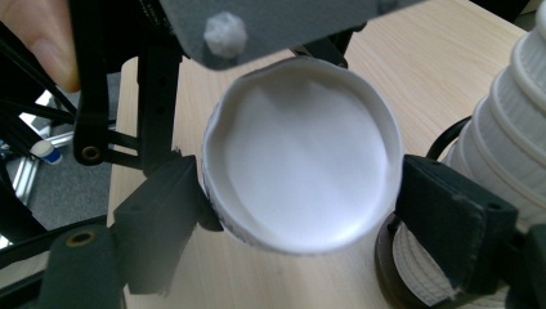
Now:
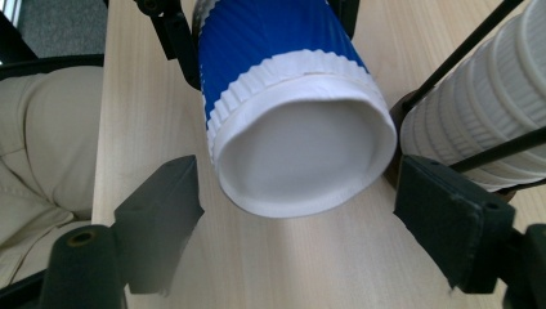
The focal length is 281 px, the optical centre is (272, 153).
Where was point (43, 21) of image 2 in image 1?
[53, 183]
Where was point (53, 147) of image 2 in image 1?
out of view
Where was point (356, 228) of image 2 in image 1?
out of view
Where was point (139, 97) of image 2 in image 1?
hidden
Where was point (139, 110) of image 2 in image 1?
hidden
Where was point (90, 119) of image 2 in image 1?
hidden
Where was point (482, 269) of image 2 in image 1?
on the gripper
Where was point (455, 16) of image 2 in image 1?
[408, 132]
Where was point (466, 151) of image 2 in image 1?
hidden
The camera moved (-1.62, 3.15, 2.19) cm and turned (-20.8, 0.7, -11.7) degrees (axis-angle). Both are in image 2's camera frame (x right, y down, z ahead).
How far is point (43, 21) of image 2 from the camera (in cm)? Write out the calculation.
In image 1: (53, 183)
Lens distortion: small
Corrected for the turn = (53, 183) rotated by (20.8, -0.7, 11.7) degrees = (44, 30)
Shift in y = 30 − 21 = 9 px, too small to triangulate
Depth ≈ 109.0 cm
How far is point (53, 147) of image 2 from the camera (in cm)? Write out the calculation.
In image 1: out of view, so can't triangulate
Depth ≈ 31.4 cm
